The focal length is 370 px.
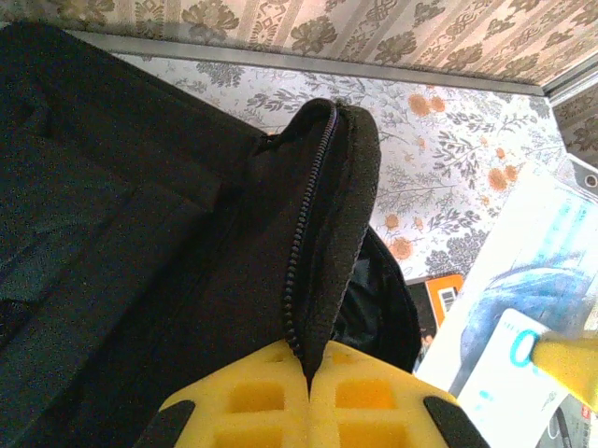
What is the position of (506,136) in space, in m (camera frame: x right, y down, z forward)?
(0.362, -0.156, 0.639)

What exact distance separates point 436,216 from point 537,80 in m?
0.446

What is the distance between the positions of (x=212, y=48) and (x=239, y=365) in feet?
1.590

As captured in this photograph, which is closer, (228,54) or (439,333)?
(439,333)

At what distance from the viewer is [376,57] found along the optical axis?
573 mm

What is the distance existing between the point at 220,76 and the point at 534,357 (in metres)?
0.437

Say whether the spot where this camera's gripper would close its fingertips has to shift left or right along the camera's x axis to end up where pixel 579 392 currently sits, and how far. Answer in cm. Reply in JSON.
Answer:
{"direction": "right", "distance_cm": 15.0}

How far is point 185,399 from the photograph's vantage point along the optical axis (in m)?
0.064

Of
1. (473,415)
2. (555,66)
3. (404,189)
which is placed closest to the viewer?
(473,415)

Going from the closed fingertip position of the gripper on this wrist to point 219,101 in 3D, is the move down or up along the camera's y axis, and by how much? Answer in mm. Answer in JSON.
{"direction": "up", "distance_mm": 187}

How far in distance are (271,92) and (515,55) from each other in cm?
45.7

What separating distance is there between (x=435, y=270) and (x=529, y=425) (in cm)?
29.0

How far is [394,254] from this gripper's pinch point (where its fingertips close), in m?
0.413

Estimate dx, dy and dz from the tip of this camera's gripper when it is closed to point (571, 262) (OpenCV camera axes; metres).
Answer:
(0.169, -0.010, 0.134)

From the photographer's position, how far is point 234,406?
6.9cm

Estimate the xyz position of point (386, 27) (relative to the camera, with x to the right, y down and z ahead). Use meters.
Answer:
(0.119, -0.279, 0.511)

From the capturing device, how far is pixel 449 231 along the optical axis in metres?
0.532

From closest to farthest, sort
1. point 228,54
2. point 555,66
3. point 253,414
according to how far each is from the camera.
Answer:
point 253,414 → point 228,54 → point 555,66

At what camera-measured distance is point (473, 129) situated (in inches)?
24.04

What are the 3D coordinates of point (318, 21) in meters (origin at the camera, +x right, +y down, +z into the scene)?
(0.021, -0.269, 0.480)

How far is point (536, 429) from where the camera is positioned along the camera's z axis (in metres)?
0.225

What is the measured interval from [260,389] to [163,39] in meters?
0.504

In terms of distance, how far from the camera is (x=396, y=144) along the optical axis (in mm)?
538

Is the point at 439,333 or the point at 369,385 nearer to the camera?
the point at 369,385

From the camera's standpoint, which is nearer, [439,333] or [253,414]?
[253,414]

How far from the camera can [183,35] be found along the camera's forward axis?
1.515 ft

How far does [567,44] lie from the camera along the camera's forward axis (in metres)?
0.626
